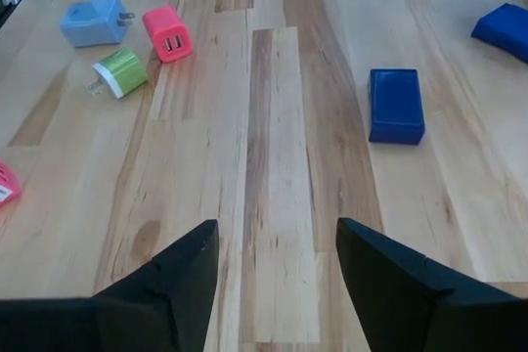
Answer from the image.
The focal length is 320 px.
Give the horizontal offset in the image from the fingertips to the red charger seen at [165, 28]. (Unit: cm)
Left 9.0 cm.

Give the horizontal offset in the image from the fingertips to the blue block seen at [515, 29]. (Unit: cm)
Right 19.9 cm.

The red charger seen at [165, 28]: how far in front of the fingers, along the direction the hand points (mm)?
217 mm.

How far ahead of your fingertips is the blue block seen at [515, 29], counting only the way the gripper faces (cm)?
18.1 cm.

